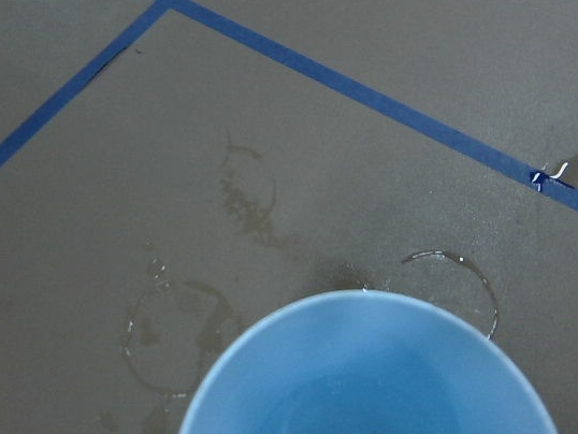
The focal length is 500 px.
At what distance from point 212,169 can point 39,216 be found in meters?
0.078

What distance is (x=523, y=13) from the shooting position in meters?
0.259

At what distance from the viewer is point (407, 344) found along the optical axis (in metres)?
0.142

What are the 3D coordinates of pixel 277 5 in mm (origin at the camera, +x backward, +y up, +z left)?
(-266, 112, 6)

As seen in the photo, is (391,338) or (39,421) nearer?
(391,338)

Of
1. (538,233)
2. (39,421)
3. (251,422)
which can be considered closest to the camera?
(251,422)

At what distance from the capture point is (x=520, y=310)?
193 mm

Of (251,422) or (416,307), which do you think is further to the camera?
(251,422)

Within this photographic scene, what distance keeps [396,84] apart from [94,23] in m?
0.163

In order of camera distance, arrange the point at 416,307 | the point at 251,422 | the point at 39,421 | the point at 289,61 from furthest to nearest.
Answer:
1. the point at 289,61
2. the point at 39,421
3. the point at 251,422
4. the point at 416,307

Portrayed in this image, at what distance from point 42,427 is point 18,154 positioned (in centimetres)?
12.4

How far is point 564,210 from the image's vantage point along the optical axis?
8.29 inches

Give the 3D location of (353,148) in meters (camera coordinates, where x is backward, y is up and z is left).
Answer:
(-0.227, 0.031, -0.030)

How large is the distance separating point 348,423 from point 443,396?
4.2 cm

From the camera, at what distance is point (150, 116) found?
9.36 inches

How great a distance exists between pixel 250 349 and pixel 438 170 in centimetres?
12.6

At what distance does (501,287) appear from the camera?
0.197 meters

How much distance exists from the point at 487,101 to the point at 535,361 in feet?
0.393

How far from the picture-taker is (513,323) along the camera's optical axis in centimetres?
19.1

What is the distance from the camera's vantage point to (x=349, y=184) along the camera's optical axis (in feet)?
0.718

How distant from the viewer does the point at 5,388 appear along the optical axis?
0.608 ft

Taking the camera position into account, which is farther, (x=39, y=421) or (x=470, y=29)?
(x=470, y=29)

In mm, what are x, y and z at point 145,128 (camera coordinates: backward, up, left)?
(-235, 42, 68)
